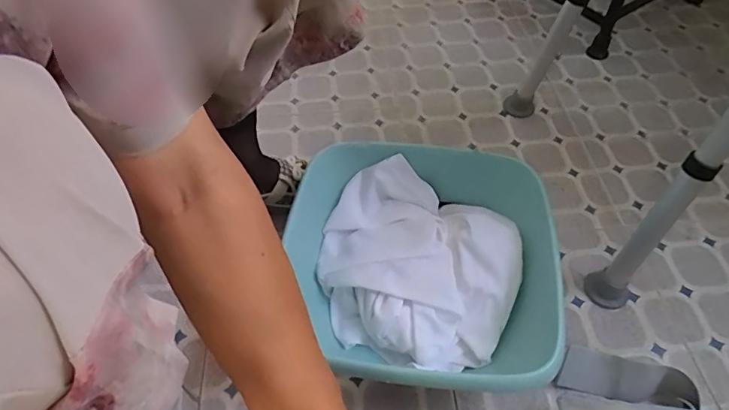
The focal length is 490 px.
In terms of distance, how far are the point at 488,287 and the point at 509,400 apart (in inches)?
5.23

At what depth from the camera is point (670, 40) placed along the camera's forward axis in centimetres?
113.2

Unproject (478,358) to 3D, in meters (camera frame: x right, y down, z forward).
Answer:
(0.134, 0.181, 0.574)

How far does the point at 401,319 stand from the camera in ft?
1.917

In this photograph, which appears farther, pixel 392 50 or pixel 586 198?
pixel 392 50

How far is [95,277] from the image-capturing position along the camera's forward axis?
0.158m

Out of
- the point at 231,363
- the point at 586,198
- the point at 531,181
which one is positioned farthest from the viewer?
the point at 586,198

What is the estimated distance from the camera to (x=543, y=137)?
862mm

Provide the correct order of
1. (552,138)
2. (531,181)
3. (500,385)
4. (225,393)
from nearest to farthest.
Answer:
(500,385)
(225,393)
(531,181)
(552,138)

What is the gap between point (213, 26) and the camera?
480 mm

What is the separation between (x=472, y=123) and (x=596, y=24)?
38.9 cm

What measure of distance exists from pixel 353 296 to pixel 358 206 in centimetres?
13.6

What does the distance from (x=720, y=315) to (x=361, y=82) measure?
27.75 inches

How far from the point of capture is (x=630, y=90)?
97.0 centimetres

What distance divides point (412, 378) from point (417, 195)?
10.93 inches

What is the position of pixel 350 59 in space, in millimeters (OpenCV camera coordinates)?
(-29, -306, 1030)

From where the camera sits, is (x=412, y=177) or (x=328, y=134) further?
(x=328, y=134)

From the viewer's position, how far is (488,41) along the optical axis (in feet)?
3.476

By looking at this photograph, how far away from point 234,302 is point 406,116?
66.1cm

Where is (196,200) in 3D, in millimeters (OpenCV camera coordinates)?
(-104, -3, 304)

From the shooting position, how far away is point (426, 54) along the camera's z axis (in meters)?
1.027

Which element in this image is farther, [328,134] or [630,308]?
[328,134]

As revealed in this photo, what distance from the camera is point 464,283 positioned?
60.6 centimetres
